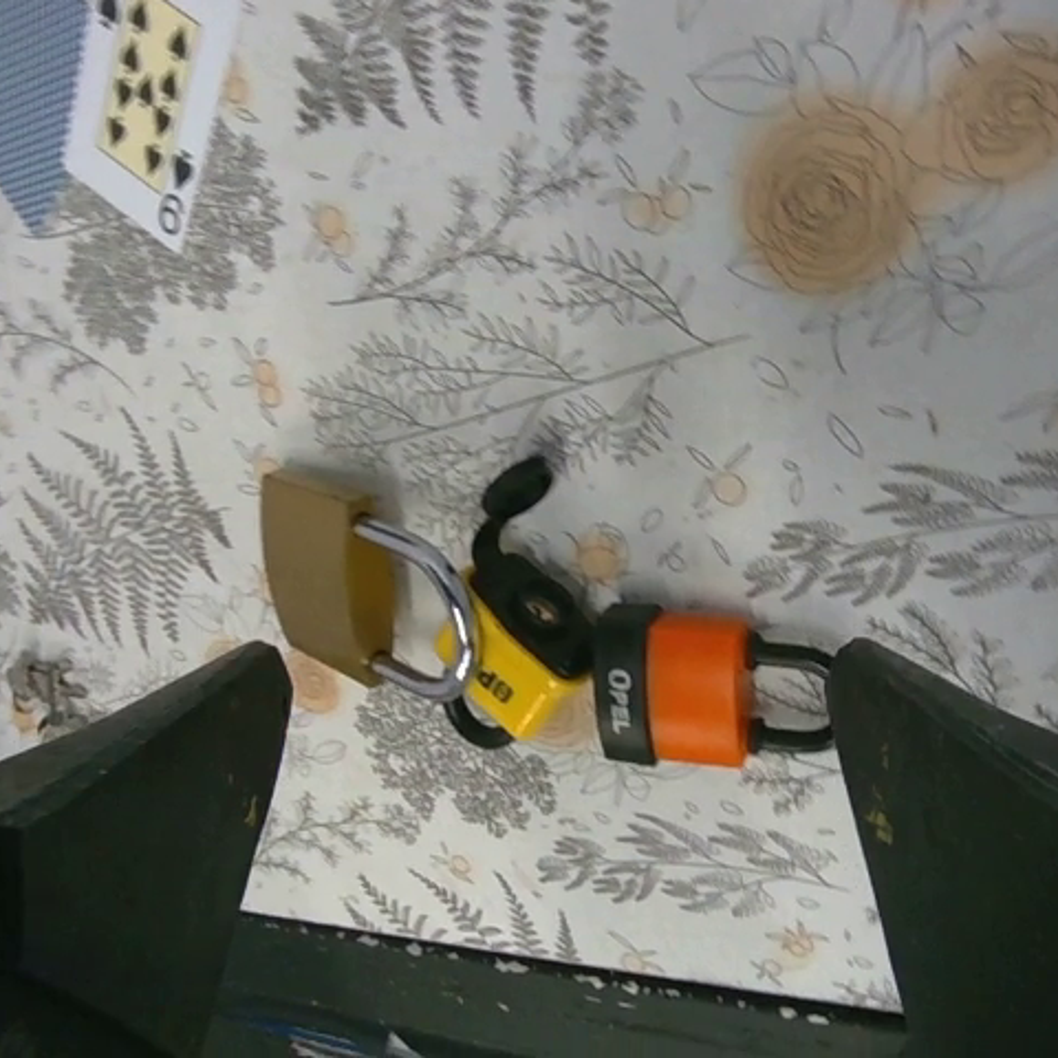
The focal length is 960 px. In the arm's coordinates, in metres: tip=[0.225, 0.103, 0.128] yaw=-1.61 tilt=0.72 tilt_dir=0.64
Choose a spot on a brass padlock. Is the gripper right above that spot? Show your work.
Brass padlock: at (329, 545)
Going straight down, the gripper lands at: (790, 472)
Error right in the picture ~ -0.137 m
Error up in the picture ~ -0.034 m
Picture right, in the arm's axes = (cos(yaw), sin(yaw)) = (cos(-1.61), sin(-1.61)) = (-0.039, -0.999)
Picture up, in the arm's axes = (-sin(yaw), cos(yaw)) = (0.999, -0.039)
Move = error right * picture right + error up * picture up = -0.137 * (-0.039, -0.999) + (-0.034) * (0.999, -0.039) = (-0.029, 0.138) m
Target = tip + move = (0.225, 0.103) + (-0.029, 0.138) = (0.196, 0.241) m
Distance to move = sqrt((-0.029)**2 + 0.138**2) = 0.141 m
Lined up (within 0.02 m)? 0.141 >= 0.02, so no
